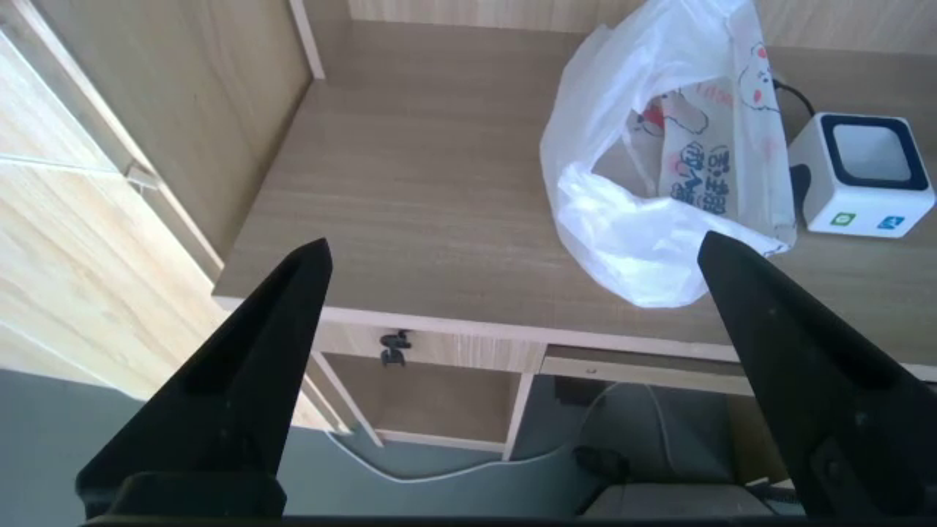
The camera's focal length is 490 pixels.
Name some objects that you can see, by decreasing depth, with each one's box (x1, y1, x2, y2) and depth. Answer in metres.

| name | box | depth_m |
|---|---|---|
| white plastic bag | [540, 0, 796, 307] | 0.550 |
| white cube device | [788, 113, 936, 237] | 0.457 |

